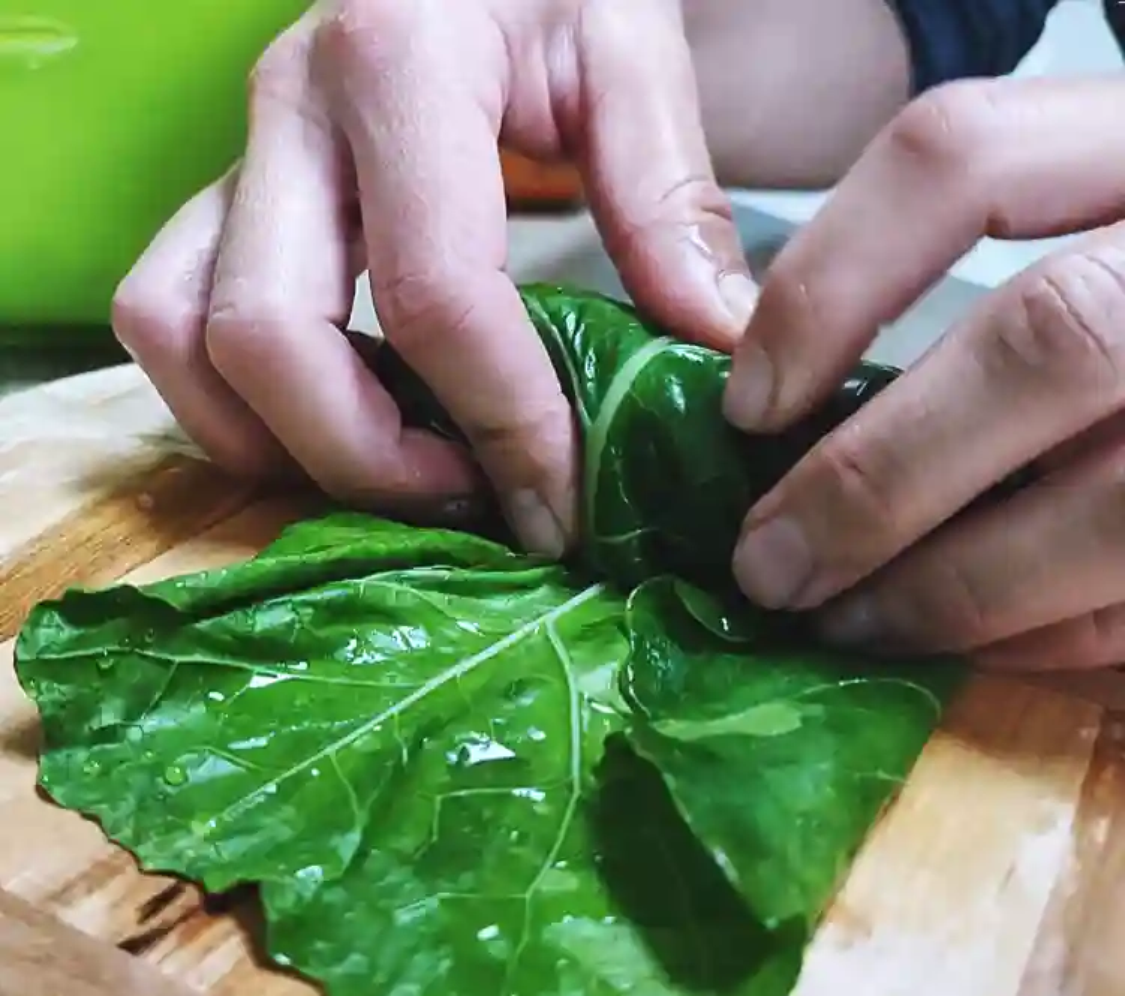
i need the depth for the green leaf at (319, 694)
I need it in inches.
13.0 inches
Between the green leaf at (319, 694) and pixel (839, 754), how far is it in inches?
3.1 inches
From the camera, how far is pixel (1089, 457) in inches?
13.3 inches
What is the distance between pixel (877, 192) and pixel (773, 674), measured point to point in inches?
3.0 inches
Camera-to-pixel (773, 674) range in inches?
13.4 inches
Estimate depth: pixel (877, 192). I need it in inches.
13.2 inches
